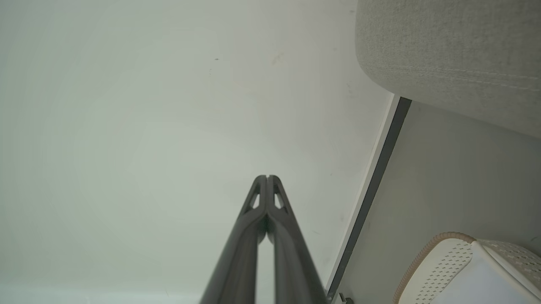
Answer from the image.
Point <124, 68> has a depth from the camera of 22 in.
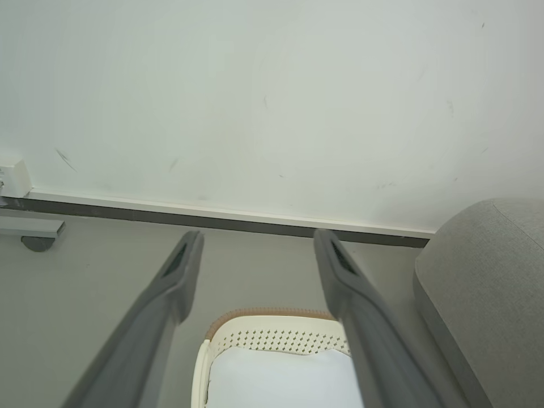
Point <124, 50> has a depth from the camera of 21 in.
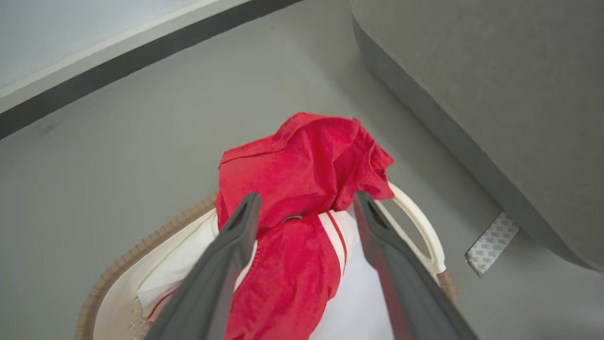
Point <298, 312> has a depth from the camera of 8 in.
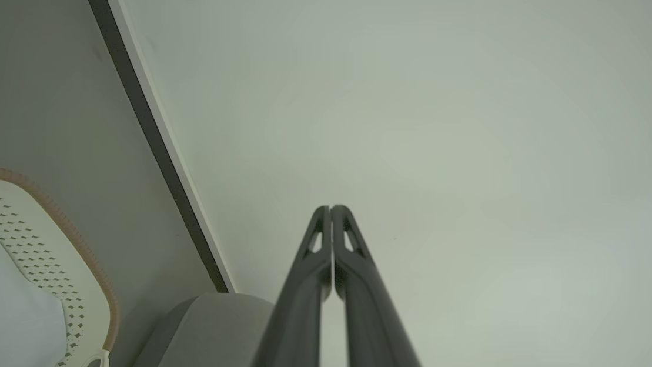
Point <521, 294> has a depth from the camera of 35 in.
